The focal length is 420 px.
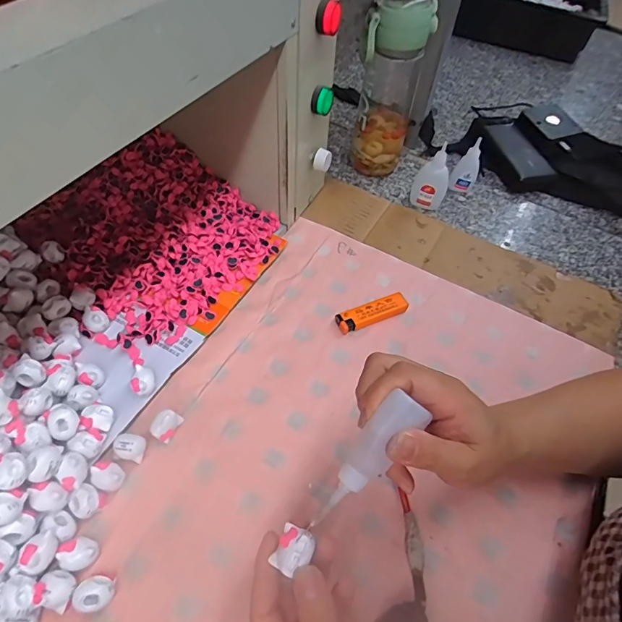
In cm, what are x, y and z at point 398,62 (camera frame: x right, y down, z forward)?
(10.4, -29.4, 50.1)

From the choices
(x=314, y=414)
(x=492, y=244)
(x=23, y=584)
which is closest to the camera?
(x=23, y=584)

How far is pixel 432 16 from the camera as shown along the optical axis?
46.5 cm

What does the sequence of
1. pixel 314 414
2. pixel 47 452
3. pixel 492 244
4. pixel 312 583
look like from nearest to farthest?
pixel 312 583 < pixel 47 452 < pixel 314 414 < pixel 492 244

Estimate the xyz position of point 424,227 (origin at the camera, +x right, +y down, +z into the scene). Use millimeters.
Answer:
(148, -108, 550)

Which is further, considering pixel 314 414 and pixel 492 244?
pixel 492 244

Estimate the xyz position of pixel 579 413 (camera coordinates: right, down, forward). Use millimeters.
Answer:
(195, 74, 307)

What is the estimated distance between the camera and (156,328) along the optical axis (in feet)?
1.357

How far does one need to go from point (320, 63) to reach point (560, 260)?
0.375m

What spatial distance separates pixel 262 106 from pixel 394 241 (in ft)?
0.740

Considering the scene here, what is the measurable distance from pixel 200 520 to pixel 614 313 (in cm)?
48.2

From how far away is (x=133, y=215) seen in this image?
48.5 cm

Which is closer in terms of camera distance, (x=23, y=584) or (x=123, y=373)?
(x=23, y=584)

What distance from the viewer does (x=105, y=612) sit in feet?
0.966

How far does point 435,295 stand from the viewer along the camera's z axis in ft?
1.579

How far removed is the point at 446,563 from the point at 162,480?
0.233m

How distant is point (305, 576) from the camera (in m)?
0.237

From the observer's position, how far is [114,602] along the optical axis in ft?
0.980

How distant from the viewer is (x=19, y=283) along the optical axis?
1.322ft

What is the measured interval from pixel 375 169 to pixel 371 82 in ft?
0.379

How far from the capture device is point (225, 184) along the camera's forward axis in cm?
50.8

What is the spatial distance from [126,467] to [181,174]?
0.318 m

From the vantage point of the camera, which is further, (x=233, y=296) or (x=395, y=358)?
(x=233, y=296)
